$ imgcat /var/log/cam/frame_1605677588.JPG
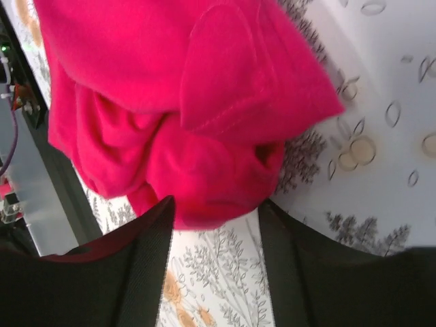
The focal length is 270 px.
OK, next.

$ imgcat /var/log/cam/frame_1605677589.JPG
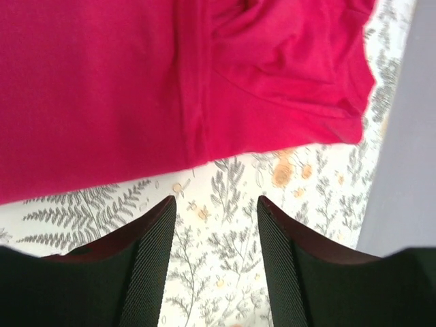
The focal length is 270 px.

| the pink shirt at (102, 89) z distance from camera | 18 centimeters. |
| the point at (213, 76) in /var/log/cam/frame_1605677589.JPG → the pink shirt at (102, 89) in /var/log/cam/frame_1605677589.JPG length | 8 centimeters. |
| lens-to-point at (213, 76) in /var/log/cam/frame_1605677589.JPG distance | 21 centimeters. |
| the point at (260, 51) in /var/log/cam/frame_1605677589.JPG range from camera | 21 centimeters. |
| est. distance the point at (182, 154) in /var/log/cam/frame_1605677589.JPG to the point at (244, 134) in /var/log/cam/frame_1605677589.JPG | 6 centimeters. |
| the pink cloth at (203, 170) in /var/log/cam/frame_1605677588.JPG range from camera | 14 centimeters. |
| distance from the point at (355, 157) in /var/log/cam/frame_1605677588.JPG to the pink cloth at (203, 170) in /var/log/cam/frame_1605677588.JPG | 7 centimeters. |
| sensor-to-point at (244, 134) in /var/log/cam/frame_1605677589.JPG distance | 25 centimeters. |
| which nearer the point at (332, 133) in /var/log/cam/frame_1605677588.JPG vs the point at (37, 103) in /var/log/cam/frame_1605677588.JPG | The point at (332, 133) in /var/log/cam/frame_1605677588.JPG. |
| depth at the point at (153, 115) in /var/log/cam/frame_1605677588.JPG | 14 centimeters. |
